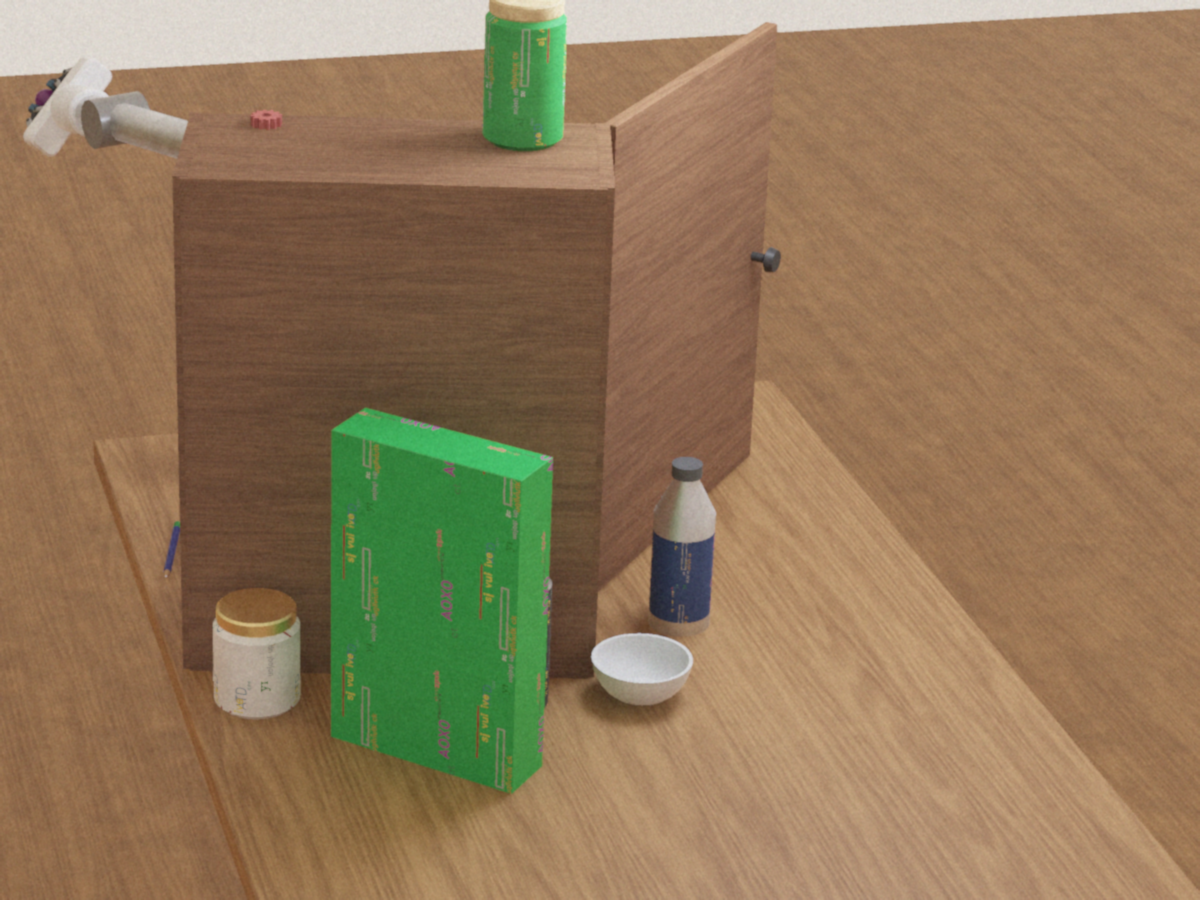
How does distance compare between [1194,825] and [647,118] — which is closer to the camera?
[647,118]

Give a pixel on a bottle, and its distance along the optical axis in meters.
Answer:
[682, 554], 3.052 meters

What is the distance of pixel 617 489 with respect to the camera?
10.331ft

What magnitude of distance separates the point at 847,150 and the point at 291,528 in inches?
172.66

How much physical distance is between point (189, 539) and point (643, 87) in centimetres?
470.6

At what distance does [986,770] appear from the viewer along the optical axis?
2881 millimetres

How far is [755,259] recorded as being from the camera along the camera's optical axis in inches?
131.27

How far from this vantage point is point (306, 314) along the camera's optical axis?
111.70 inches

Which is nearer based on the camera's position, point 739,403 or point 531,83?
point 531,83

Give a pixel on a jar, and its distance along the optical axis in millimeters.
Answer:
(256, 653), 2878 millimeters

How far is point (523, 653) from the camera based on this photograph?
276.3 cm

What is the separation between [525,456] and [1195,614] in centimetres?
267.8

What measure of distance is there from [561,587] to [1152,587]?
248.6cm

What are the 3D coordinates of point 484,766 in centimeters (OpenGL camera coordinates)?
(-10.4, -28.5, -281.4)

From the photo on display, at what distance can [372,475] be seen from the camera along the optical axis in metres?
2.753

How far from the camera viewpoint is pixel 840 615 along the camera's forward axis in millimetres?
3143

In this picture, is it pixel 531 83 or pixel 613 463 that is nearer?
pixel 531 83

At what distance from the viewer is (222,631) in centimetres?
288.8

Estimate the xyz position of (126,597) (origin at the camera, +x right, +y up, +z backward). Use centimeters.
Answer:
(-76.9, -24.0, -508.4)
